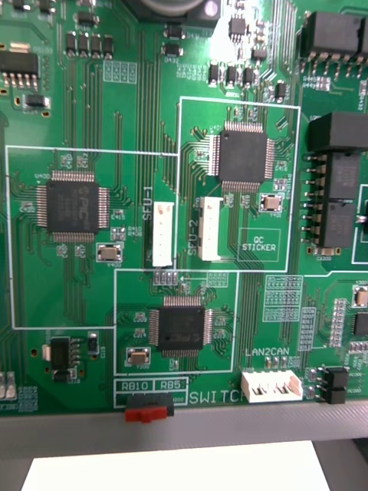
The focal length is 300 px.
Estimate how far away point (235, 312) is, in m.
0.07
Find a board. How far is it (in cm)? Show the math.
Location: (149, 246)
Opposite edges: (183, 406), (184, 22)
Size in pixels = sqrt((184 - 183)^2 + (406 - 22)^2) = 384 px
Real size: about 8.1 cm
Distance from the camera = focal length * real size / size in pixels = 300 * 8.1 / 384 = 6.3 cm
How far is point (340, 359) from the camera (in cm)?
7.2
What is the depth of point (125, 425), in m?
0.07
